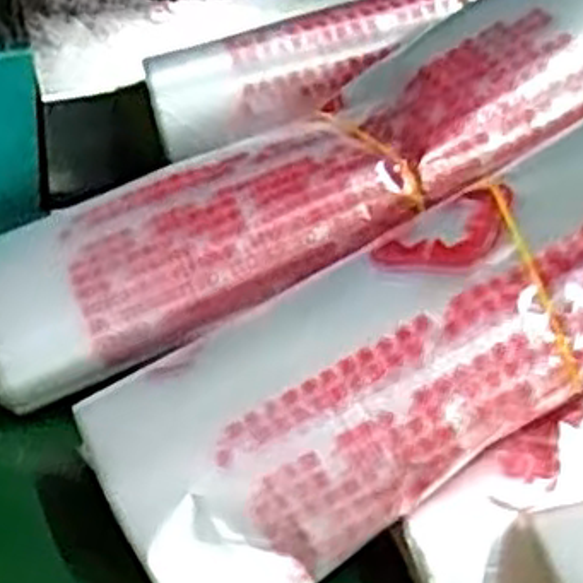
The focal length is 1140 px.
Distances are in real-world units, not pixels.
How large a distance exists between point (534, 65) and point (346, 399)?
0.161m

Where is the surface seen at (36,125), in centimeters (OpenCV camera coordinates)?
(-11.8, -7.7, 52.6)

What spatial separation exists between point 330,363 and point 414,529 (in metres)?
0.061

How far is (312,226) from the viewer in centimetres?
43.3

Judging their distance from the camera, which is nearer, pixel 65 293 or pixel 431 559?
pixel 431 559

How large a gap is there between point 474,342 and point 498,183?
7.4 cm

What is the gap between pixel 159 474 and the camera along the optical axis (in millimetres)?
370

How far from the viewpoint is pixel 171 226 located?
440 mm

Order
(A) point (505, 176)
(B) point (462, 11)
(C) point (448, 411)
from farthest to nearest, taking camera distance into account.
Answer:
(B) point (462, 11) > (A) point (505, 176) > (C) point (448, 411)

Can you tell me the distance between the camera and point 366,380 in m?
0.371

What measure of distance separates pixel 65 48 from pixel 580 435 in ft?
0.970

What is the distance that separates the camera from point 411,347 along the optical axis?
14.63 inches

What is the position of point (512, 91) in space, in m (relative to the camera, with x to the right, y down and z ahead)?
(0.084, -0.076, 0.443)

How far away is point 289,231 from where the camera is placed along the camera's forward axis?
17.03 inches

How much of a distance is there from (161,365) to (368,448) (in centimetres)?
8.5

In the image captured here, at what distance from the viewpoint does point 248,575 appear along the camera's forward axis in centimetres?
36.6

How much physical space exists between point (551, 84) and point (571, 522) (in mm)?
176

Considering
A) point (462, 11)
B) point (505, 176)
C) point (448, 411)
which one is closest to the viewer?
point (448, 411)

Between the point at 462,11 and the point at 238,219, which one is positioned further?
the point at 462,11

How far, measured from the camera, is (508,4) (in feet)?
1.570

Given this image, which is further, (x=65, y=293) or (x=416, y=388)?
(x=65, y=293)

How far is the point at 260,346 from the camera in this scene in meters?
0.389

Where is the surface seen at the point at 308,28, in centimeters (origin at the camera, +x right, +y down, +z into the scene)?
(0.8, -11.8, 51.7)
